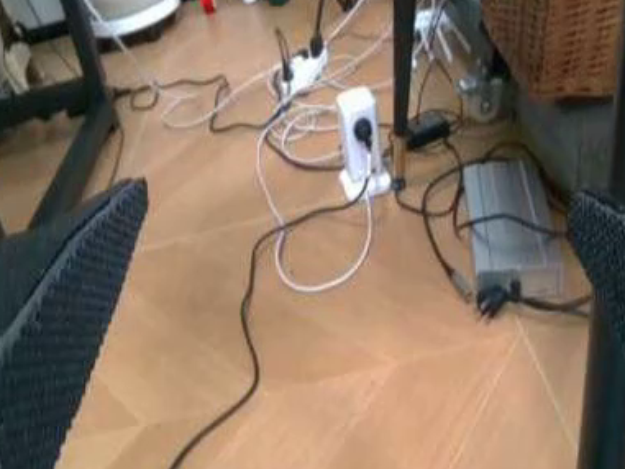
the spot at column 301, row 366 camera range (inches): 33.3
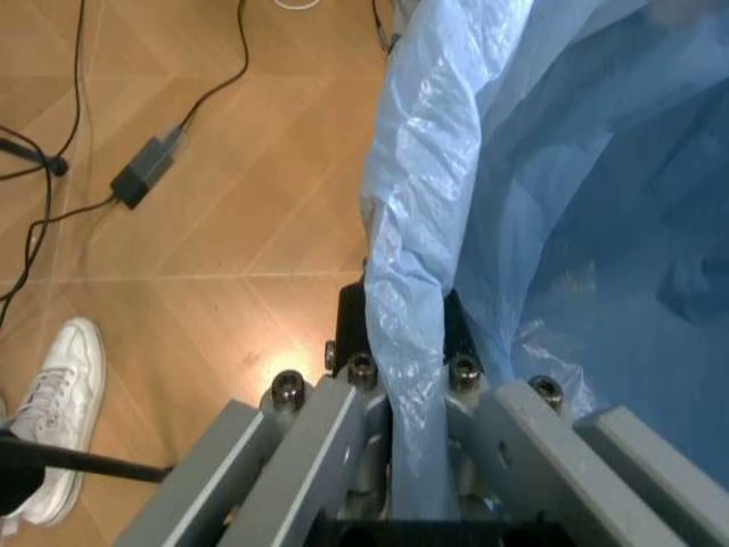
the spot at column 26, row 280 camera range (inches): 29.2
